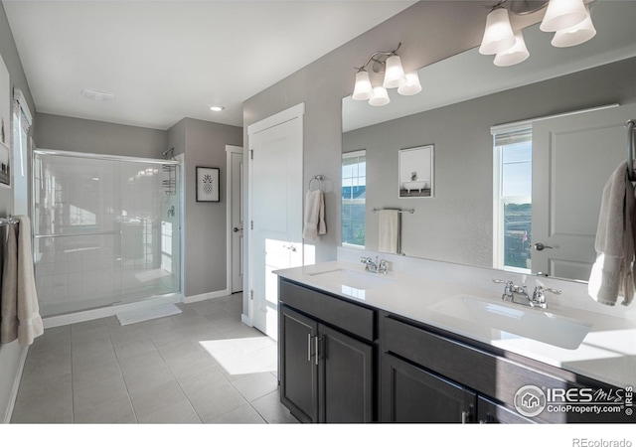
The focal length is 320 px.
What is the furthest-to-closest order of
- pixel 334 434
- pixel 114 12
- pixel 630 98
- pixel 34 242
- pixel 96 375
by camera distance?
1. pixel 34 242
2. pixel 96 375
3. pixel 114 12
4. pixel 630 98
5. pixel 334 434

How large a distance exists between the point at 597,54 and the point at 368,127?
113cm

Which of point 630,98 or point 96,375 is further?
point 96,375

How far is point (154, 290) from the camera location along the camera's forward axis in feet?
13.8

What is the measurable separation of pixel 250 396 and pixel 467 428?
165 cm

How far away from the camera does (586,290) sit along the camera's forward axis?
4.14 feet

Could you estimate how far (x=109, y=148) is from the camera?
425cm

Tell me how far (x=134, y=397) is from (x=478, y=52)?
9.38 ft

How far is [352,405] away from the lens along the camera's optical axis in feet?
4.84

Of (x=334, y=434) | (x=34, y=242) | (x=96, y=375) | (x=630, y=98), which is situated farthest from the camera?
(x=34, y=242)

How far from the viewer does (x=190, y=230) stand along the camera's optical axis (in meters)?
4.14

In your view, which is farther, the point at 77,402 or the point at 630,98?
the point at 77,402

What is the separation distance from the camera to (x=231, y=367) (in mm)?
2512

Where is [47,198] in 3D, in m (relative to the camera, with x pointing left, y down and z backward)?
(2.95, -0.28, -3.47)

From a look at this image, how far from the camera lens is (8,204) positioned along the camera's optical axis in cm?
188

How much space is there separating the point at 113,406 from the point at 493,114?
2.75 meters

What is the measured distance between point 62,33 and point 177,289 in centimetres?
308

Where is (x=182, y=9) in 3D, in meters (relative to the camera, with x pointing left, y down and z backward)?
(0.77, -1.21, -1.81)

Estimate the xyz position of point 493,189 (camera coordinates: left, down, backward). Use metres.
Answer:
(-0.84, -0.16, -1.52)

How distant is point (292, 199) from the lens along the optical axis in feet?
8.93

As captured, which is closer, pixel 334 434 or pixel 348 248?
pixel 334 434

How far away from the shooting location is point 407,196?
6.20 ft

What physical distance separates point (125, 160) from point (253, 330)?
8.60ft
